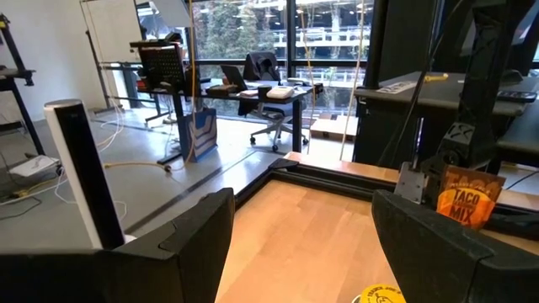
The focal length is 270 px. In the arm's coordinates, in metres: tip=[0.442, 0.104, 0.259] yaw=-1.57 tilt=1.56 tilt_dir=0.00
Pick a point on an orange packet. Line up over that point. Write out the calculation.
Orange packet: at (470, 190)
Where the gripper would land: below the picture
Error right in the picture: about 0.302 m
Error up in the picture: about 0.290 m
Picture right, in the arm's axes = (cos(yaw), sin(yaw)) = (cos(-1.57), sin(-1.57)) = (0.001, -1.000)
Picture up, in the arm's axes = (-sin(yaw), cos(yaw)) = (1.000, 0.001)
Move = error right * picture right + error up * picture up = 0.302 * (0.001, -1.000) + 0.290 * (1.000, 0.001) = (0.290, -0.302) m
Goal = tip + move = (0.442, 0.104) + (0.290, -0.302) = (0.732, -0.198) m
Distance to move = sqrt(0.290^2 + (-0.302)^2) = 0.419 m
Lined up already (within 0.02 m)? 0.419 >= 0.02, so no
